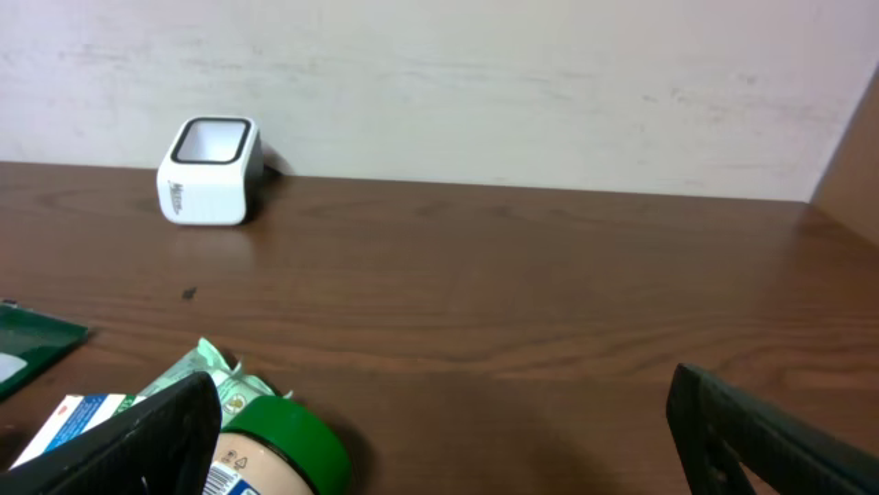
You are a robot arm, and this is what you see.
Is the green pack at <37, 337> located at the right of the gripper, in this picture? Return a boolean. False
How far should I advance the hand so its fingertips are level with the green pack at <37, 337>? 0.190 m
